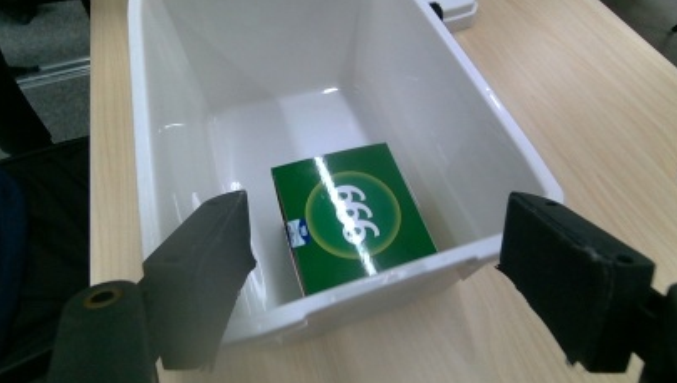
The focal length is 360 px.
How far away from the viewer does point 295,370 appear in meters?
0.236

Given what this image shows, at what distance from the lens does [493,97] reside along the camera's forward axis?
19.4 centimetres

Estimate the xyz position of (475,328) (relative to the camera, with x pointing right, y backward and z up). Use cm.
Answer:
(9.4, -24.8, -9.4)

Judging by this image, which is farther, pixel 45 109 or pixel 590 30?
pixel 45 109

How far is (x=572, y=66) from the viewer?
0.378 m

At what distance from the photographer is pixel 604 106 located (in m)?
0.350

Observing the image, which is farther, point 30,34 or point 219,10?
point 30,34

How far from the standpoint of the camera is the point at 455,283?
264mm

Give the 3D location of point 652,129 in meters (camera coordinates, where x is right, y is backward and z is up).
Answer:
(0.297, -0.337, 0.059)

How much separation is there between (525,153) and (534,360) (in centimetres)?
14.9

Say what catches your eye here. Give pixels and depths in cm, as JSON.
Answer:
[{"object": "bin", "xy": [199, 91], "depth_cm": 30.8}, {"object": "green box", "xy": [350, 216], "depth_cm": 20.6}]

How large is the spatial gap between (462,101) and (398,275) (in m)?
0.124

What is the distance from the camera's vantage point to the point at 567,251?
73 millimetres

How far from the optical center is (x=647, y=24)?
1465mm

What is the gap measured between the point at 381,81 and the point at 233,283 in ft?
0.846

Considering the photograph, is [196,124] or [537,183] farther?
[196,124]

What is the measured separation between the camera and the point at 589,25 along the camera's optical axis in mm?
412

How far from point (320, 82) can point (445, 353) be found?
0.831 feet
